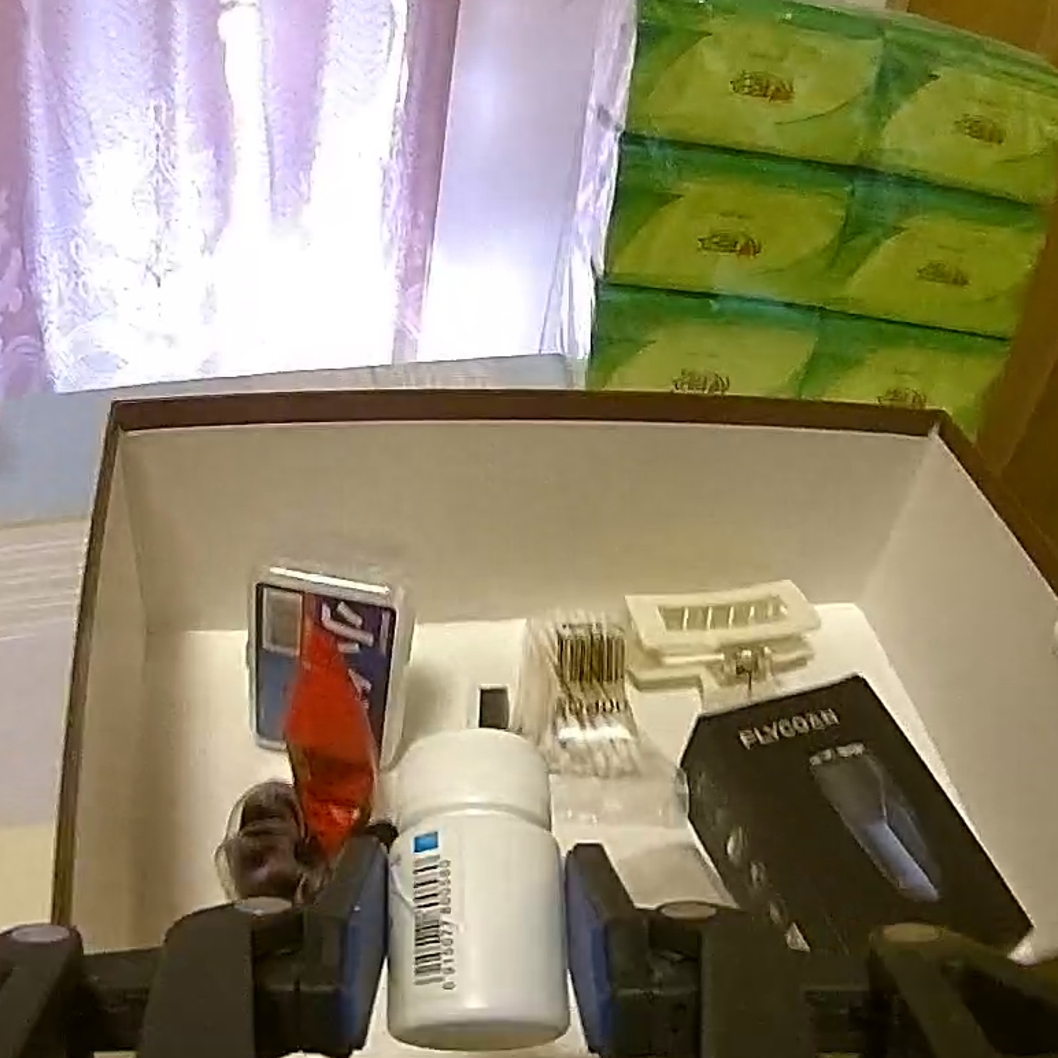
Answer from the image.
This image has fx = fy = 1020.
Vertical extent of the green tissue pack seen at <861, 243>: 0.160 m.
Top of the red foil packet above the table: 0.071 m.
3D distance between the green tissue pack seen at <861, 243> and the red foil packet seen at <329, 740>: 0.403 m.
